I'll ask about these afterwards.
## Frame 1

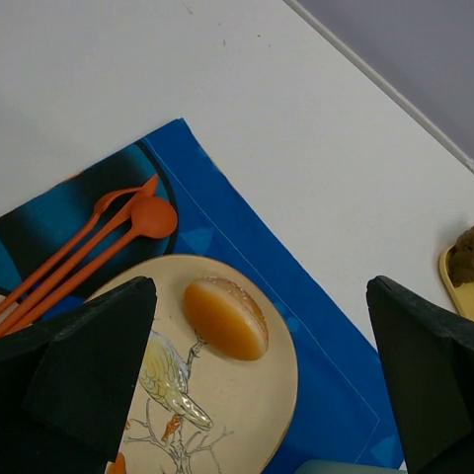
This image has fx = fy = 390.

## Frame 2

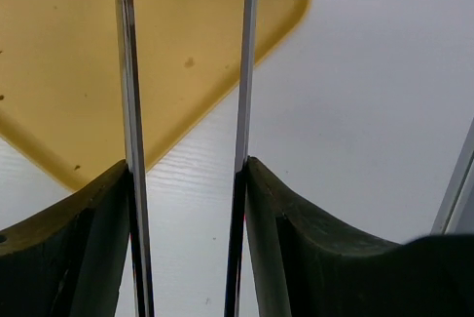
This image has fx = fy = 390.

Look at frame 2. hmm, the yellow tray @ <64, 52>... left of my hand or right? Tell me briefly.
Easy: left.
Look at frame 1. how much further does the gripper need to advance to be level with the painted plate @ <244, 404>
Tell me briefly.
Roughly 1.8 cm.
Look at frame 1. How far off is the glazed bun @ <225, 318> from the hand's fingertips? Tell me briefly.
Something like 16.0 cm.
